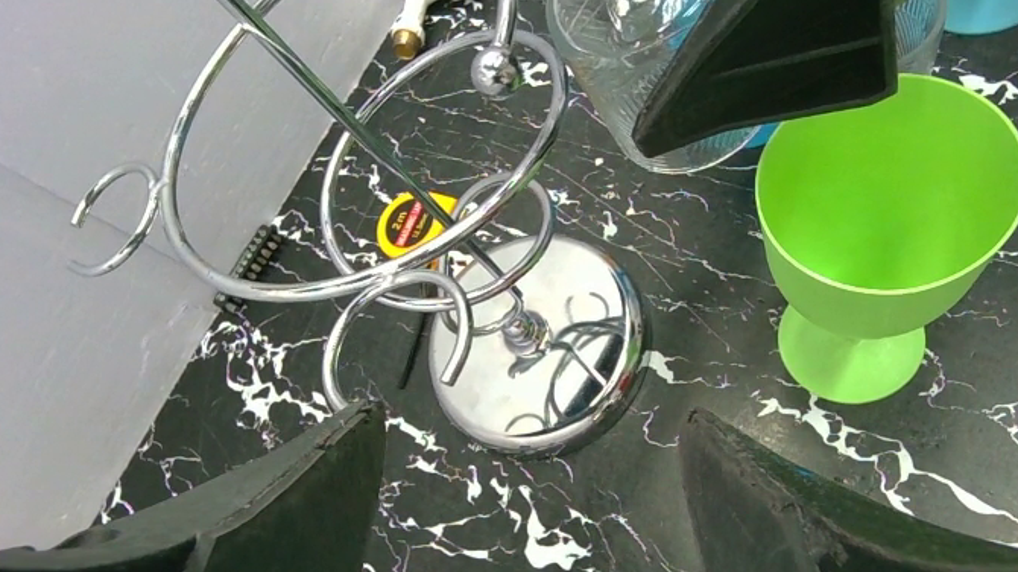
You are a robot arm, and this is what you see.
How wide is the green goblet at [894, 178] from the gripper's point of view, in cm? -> Roughly 8.1 cm.
